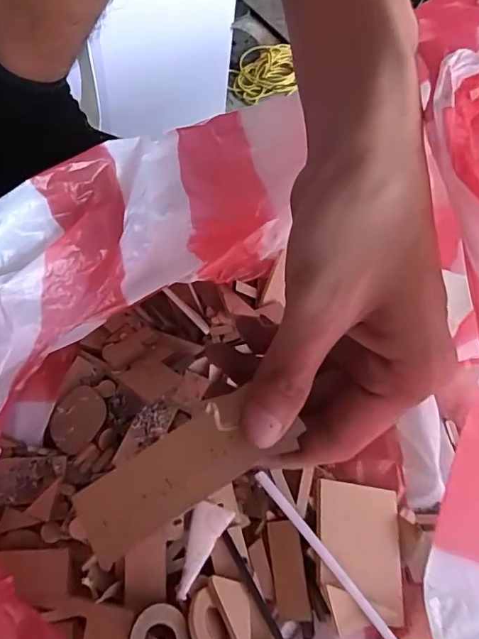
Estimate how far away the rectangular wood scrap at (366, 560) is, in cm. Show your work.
Edges: (353, 483), (361, 629)
Physical size ≈ 7.0 cm
Size in the image = √((361 - 353)² + (629 - 483)²) = 146 px
Focal length ≈ 470 px
Distance = focal length · physical size / size in the image = 470 · 7.0 / 146 = 22.5 cm
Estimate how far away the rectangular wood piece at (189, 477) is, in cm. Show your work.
Edges: (92, 551), (298, 421)
Physical size ≈ 8.7 cm
Size in the image = √((298 - 92)² + (551 - 421)²) = 244 px
Distance = focal length · physical size / size in the image = 470 · 8.7 / 244 = 16.8 cm
